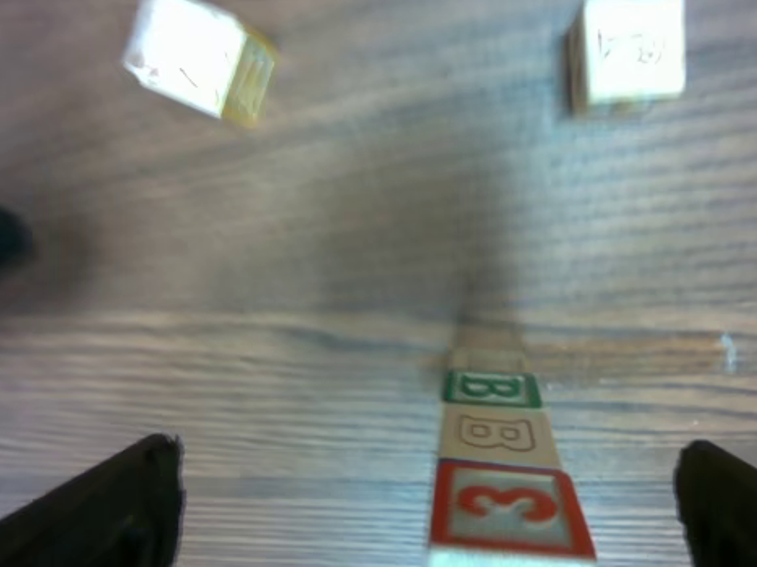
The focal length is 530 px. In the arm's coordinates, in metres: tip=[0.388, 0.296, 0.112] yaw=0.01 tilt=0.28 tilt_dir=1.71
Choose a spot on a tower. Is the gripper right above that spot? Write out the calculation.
Tower: at (493, 470)
Spot straight below the gripper: (454, 317)
Offset right in the picture ≈ 0.011 m
Offset up in the picture ≈ -0.010 m
Picture right, in the arm's axes = (cos(yaw), sin(yaw)) = (cos(0.01), sin(0.01)) = (1.000, 0.010)
Picture up, in the arm's axes = (-sin(yaw), cos(yaw)) = (-0.010, 1.000)
Move = offset right × picture right + offset up × picture up = 0.011 × (1.000, 0.010) + (-0.010) × (-0.010, 1.000) = (0.011, -0.010) m
Target = tip + move = (0.388, 0.296) + (0.011, -0.010) = (0.399, 0.286) m
Length of the move = √(0.011² + (-0.010)²) = 0.015 m
Lined up (within 0.02 m)? 0.015 < 0.02, so yes
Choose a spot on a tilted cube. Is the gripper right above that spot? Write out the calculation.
Tilted cube: at (196, 52)
Spot straight below the gripper: (454, 317)
Offset right in the picture ≈ -0.083 m
Offset up in the picture ≈ 0.093 m
Picture right, in the arm's axes = (cos(yaw), sin(yaw)) = (cos(0.01), sin(0.01)) = (1.000, 0.010)
Picture up, in the arm's axes = (-sin(yaw), cos(yaw)) = (-0.010, 1.000)
Move = offset right × picture right + offset up × picture up = -0.083 × (1.000, 0.010) + 0.093 × (-0.010, 1.000) = (-0.084, 0.092) m
Target = tip + move = (0.388, 0.296) + (-0.084, 0.092) = (0.304, 0.388) m
Length of the move = √((-0.084)² + 0.092²) = 0.125 m
Lined up (within 0.02 m)? 0.125 ≥ 0.02, so no
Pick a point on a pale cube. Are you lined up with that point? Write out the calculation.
Pale cube: at (629, 46)
Spot straight below the gripper: (454, 317)
Offset right in the picture ≈ 0.053 m
Offset up in the picture ≈ 0.093 m
Picture right, in the arm's axes = (cos(yaw), sin(yaw)) = (cos(0.01), sin(0.01)) = (1.000, 0.010)
Picture up, in the arm's axes = (-sin(yaw), cos(yaw)) = (-0.010, 1.000)
Move = offset right × picture right + offset up × picture up = 0.053 × (1.000, 0.010) + 0.093 × (-0.010, 1.000) = (0.052, 0.094) m
Target = tip + move = (0.388, 0.296) + (0.052, 0.094) = (0.440, 0.390) m
Length of the move = √(0.052² + 0.094²) = 0.107 m
Lined up (within 0.02 m)? 0.107 ≥ 0.02, so no
